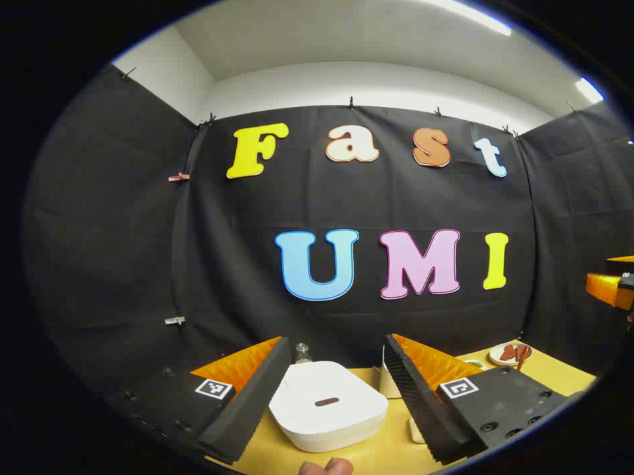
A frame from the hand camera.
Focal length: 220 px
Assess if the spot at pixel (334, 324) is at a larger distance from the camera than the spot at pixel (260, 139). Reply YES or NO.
NO

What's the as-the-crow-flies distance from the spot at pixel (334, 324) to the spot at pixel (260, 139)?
about 40.1 in

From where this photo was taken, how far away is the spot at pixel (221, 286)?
about 33.3 in

